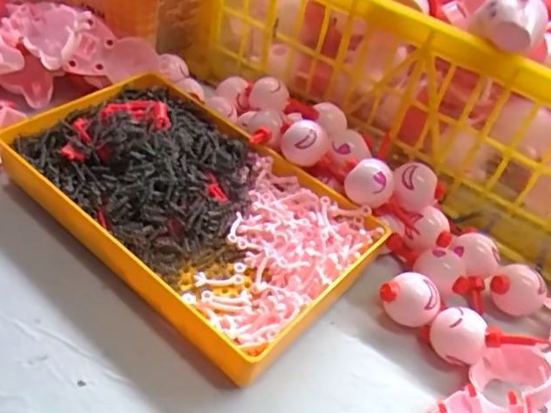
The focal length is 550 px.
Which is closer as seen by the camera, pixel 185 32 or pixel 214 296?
pixel 214 296

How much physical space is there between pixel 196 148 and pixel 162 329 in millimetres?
138

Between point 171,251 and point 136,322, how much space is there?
49 mm

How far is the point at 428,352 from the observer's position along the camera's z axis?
357 millimetres

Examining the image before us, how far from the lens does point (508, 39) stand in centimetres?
36.0

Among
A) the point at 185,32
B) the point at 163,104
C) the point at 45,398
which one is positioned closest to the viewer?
the point at 45,398

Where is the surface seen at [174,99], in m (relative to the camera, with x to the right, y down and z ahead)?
(-0.083, -0.087, 0.444)

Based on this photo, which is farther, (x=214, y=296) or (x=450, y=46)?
(x=450, y=46)

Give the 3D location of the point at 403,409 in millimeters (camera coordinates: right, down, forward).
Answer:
(75, 119, 325)

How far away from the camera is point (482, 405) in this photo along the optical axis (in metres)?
0.33

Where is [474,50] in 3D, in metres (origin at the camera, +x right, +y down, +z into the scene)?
(0.133, -0.105, 0.378)

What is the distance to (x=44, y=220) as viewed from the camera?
0.37 m

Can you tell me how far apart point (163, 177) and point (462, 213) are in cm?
24.1

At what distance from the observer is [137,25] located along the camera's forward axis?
0.49m

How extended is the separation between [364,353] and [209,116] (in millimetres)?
218

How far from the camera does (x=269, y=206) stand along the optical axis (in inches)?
15.41

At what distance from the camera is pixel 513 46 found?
360 millimetres

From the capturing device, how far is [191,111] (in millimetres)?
439

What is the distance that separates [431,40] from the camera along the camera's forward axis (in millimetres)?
392

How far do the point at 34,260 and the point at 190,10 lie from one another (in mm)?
296

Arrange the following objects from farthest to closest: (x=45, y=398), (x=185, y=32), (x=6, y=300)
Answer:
(x=185, y=32) > (x=6, y=300) > (x=45, y=398)

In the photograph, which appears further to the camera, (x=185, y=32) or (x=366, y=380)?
(x=185, y=32)
